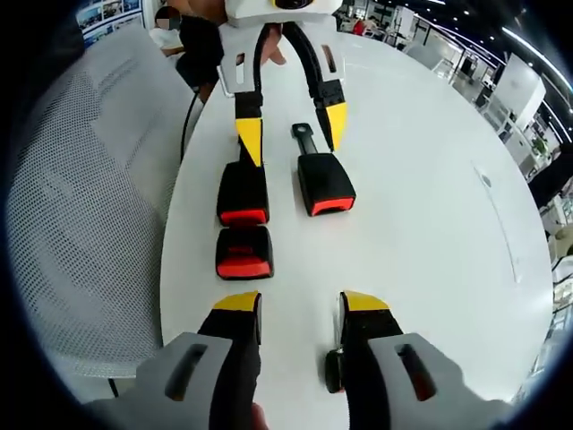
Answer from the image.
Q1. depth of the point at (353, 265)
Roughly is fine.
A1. 18 cm

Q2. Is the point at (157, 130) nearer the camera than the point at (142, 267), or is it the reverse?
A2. The point at (142, 267)

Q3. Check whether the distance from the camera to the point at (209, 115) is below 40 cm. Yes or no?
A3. Yes

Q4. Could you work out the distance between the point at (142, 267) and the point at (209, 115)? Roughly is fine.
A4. 28 cm

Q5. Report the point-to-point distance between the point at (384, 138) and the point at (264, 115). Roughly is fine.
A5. 21 cm

